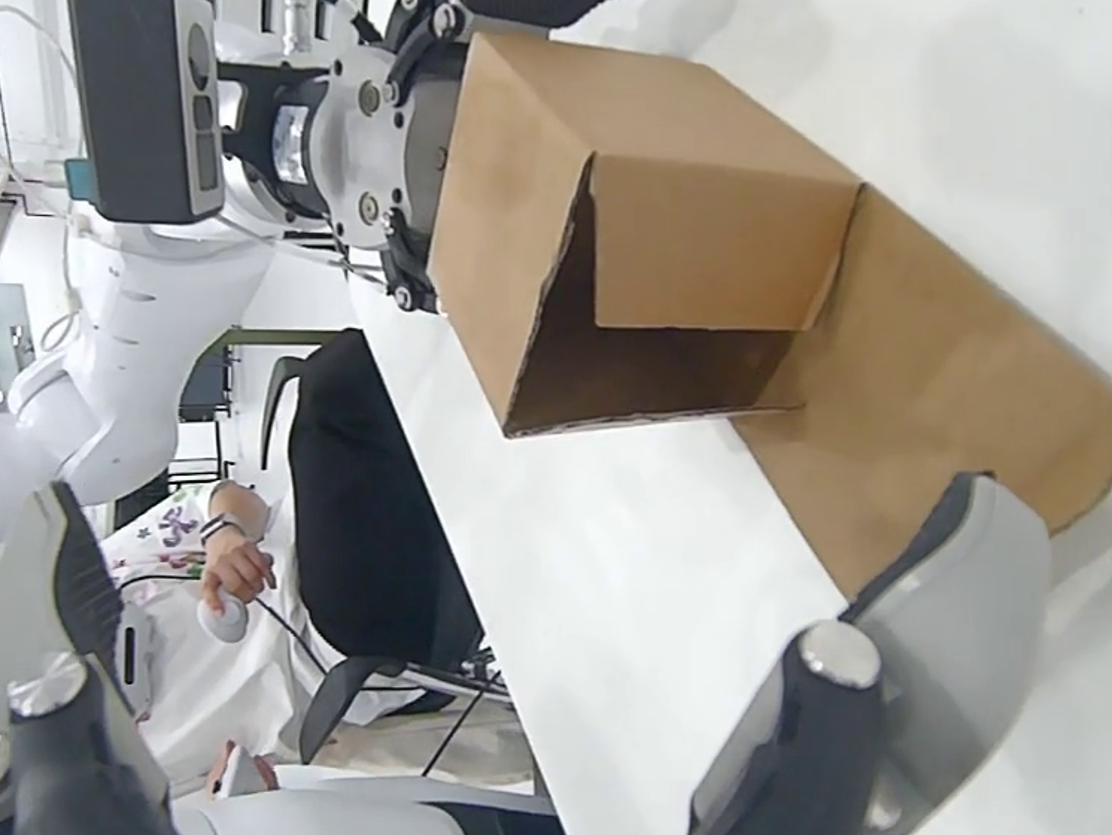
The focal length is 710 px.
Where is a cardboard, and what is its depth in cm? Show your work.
Pixel: (640, 248)
Endpoints: (446, 176), (1109, 486)
Size in the image = sqrt((1109 - 446)**2 + (486 - 176)**2) = 732 px
Real size ~ 17.5 cm
Depth = focal length * real size / size in the image = 710 * 17.5 / 732 = 17.0 cm
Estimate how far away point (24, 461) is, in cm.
52.1
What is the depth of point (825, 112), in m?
0.182
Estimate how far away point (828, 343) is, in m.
0.182
